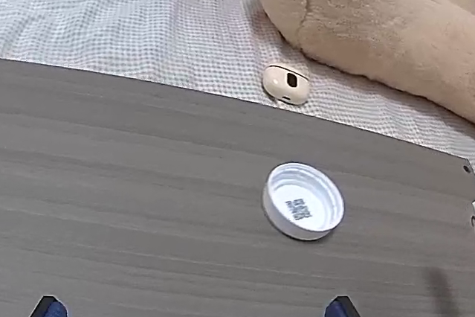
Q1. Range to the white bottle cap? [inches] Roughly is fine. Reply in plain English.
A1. Approximately 9in.

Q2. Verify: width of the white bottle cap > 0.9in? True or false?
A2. true

